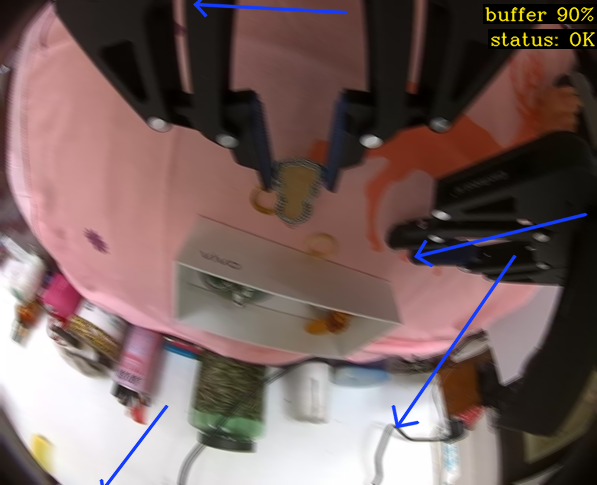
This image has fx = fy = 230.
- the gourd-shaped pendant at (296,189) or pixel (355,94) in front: pixel (355,94)
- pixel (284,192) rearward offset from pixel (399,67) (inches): 4
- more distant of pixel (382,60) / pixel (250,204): pixel (250,204)
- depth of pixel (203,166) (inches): 5
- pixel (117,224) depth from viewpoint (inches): 6
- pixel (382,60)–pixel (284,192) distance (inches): 4
